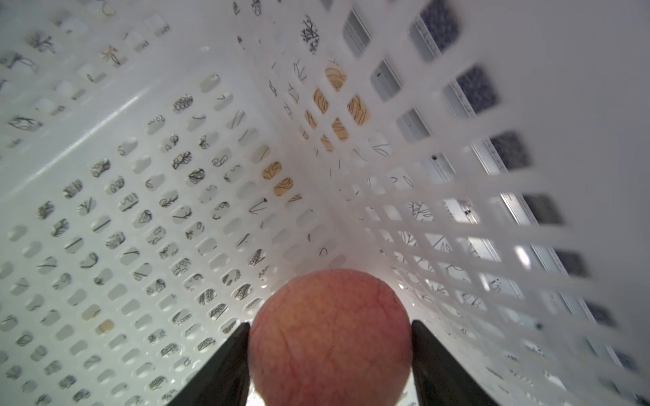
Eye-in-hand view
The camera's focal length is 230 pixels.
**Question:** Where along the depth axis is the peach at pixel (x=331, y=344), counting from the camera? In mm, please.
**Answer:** about 75 mm

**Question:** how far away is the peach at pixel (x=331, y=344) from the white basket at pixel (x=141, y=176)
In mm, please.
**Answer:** about 113 mm

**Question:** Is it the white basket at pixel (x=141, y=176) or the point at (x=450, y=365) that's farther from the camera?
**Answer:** the white basket at pixel (x=141, y=176)

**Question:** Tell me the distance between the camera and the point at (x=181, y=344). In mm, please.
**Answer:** about 120 mm

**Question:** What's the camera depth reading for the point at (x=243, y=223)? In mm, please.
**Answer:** about 117 mm

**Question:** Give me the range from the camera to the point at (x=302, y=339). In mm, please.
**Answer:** about 76 mm

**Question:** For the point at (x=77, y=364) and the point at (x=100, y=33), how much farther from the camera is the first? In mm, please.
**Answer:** about 23 mm

